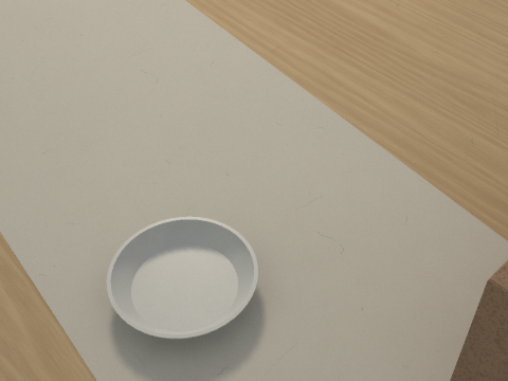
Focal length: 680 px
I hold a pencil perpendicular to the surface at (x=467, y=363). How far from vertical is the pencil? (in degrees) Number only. 90
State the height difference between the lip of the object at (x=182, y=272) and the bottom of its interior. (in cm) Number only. 1.1
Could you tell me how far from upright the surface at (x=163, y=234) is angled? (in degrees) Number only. 38
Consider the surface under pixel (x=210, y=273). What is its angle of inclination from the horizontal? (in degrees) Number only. 0
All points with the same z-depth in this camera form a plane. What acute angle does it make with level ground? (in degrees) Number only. 44
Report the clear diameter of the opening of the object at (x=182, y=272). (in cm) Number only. 7.5
